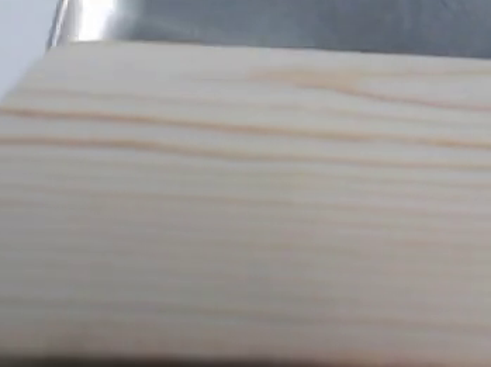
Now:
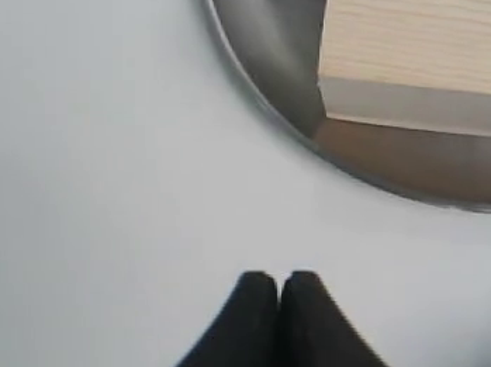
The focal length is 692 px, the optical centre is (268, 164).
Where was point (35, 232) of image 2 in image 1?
out of view
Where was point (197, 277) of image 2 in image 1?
out of view
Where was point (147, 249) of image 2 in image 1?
out of view
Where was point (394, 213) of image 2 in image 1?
out of view
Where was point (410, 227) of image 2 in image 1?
out of view
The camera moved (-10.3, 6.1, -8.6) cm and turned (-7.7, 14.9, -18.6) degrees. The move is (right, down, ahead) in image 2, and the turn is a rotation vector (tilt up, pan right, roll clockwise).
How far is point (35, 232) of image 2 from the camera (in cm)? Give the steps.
In image 1: out of view, so can't triangulate
Depth by eye: about 31.1 cm
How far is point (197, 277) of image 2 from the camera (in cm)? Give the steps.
In image 1: out of view, so can't triangulate
Depth by eye: about 30.0 cm
